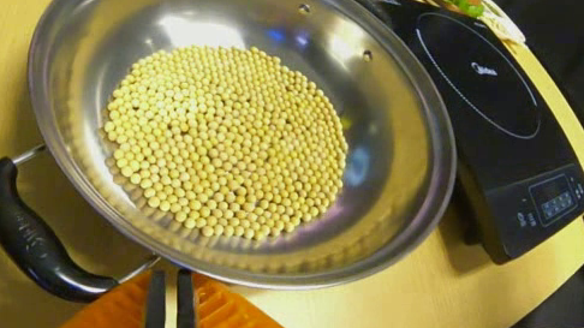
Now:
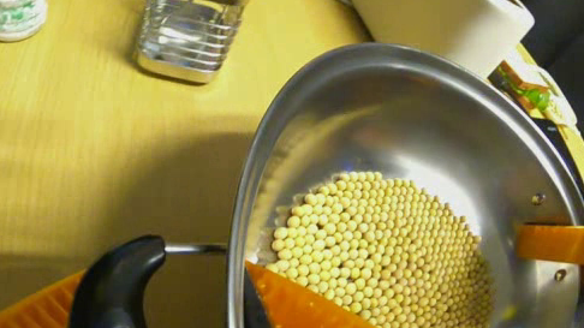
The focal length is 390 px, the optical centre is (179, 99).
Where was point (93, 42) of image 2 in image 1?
out of view
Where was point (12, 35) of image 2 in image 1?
out of view
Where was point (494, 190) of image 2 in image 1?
[370, 16]
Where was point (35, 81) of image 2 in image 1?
out of view
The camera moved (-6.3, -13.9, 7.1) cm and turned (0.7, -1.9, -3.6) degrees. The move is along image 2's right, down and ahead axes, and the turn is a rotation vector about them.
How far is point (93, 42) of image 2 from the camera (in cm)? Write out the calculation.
Match in image 1: out of view, so can't triangulate
Estimated depth ≈ 34.2 cm
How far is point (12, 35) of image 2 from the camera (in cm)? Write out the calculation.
Match in image 1: out of view, so can't triangulate
Estimated depth ≈ 30.8 cm
